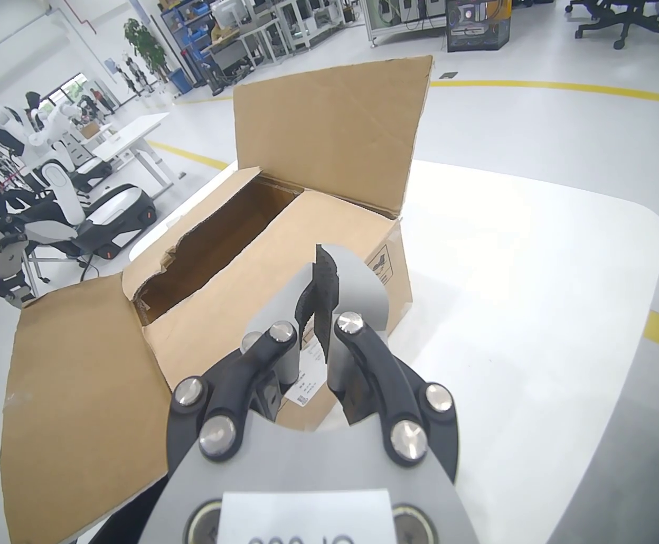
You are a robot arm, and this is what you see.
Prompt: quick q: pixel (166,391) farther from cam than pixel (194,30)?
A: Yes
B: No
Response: B

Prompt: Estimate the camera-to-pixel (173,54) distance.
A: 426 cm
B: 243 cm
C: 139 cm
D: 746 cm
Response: A

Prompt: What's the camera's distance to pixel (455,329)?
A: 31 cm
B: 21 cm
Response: A

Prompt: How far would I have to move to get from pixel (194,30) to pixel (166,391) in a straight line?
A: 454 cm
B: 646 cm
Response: B

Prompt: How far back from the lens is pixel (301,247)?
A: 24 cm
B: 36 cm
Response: A

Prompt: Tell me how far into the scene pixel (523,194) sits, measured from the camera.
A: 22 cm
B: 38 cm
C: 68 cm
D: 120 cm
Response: B

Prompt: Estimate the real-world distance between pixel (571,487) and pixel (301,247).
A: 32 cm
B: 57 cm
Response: A

